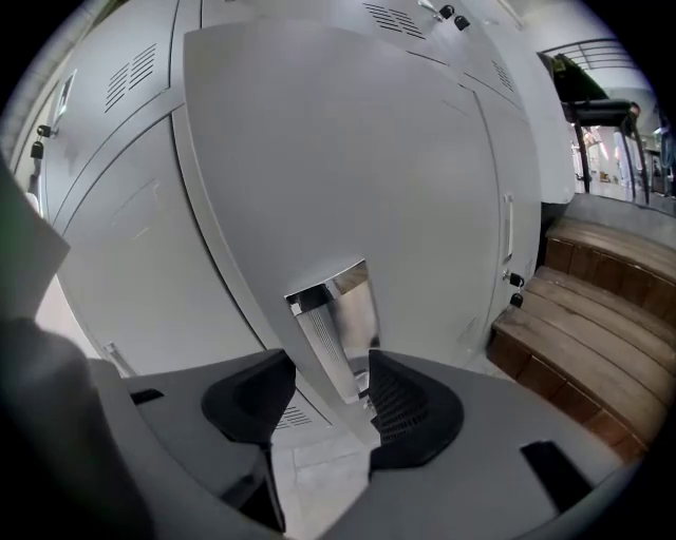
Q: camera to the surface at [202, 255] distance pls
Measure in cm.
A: About 9 centimetres.
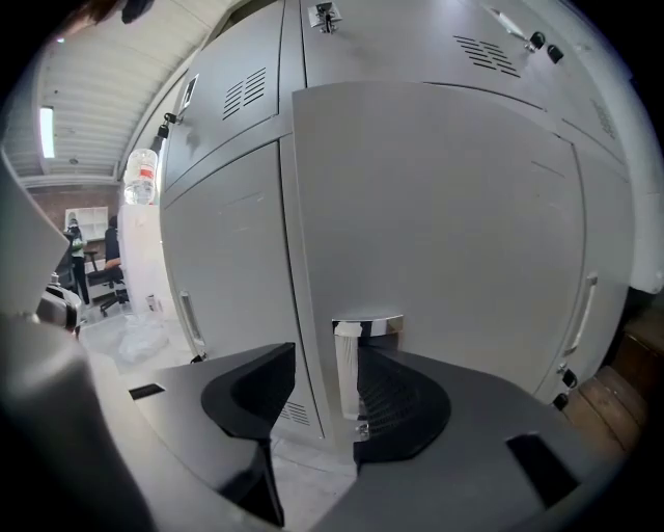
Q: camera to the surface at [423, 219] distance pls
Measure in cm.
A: About 10 centimetres.
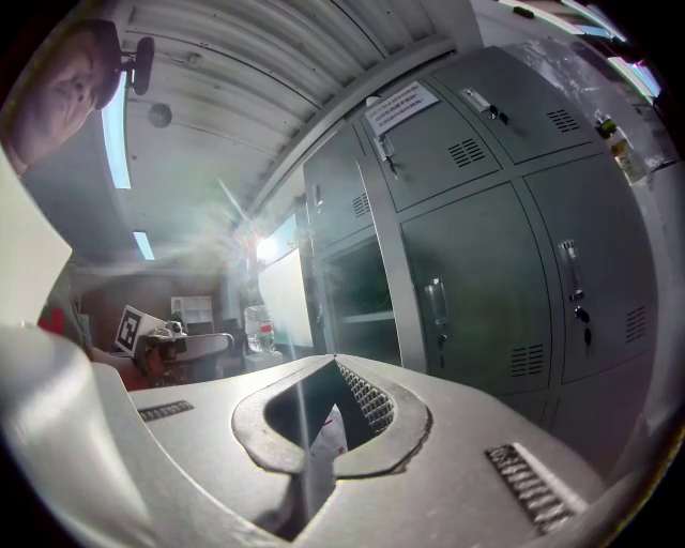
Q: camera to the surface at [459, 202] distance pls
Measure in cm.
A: About 28 centimetres.
